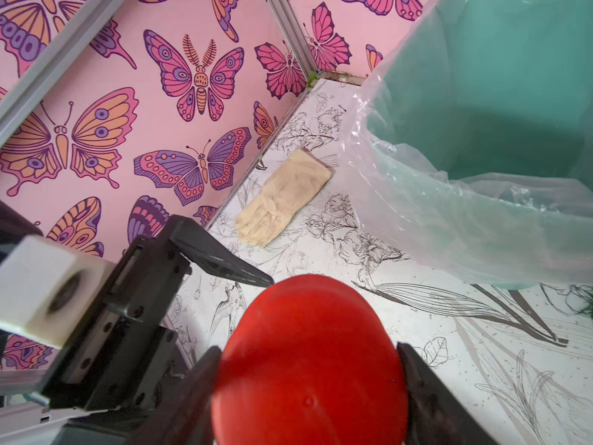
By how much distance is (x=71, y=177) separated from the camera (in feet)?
1.69

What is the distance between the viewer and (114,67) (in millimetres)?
482

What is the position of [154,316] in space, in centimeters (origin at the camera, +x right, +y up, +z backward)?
(-10.3, -6.4, -19.0)

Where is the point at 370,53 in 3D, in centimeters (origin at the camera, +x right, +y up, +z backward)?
(17.2, 36.2, -55.9)

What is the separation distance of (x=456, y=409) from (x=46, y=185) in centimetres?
68.1

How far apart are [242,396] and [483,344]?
14.76 inches

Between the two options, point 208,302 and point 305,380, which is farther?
point 208,302

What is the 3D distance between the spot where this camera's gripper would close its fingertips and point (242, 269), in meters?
0.10

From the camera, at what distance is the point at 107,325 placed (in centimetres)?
16.5

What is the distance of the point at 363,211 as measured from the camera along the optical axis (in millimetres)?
212

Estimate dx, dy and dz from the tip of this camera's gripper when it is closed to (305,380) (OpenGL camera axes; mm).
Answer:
(-3, 5, 20)

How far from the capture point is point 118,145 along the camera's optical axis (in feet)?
1.77

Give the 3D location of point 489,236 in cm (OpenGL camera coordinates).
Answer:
(13.6, -0.9, -16.8)

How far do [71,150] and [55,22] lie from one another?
19.4cm

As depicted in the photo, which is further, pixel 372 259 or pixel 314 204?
pixel 314 204

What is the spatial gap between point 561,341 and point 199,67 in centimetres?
75.9

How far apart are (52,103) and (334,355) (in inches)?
24.35

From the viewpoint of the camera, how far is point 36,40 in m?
0.41

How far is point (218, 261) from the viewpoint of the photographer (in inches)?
7.29

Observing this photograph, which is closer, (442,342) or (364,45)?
(442,342)

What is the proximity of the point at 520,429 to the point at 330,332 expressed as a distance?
1.219 ft

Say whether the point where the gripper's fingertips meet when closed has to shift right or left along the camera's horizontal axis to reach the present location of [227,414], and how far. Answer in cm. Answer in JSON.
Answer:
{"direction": "left", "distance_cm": 2.6}

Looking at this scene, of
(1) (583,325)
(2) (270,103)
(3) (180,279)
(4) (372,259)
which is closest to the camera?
(3) (180,279)

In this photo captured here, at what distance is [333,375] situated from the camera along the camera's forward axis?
0.247ft

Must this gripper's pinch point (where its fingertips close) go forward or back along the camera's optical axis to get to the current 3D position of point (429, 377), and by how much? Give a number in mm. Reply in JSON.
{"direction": "back", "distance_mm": 21}

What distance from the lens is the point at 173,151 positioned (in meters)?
0.61

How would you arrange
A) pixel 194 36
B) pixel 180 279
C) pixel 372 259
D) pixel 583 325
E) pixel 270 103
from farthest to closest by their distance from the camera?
pixel 270 103 > pixel 194 36 > pixel 372 259 > pixel 583 325 > pixel 180 279
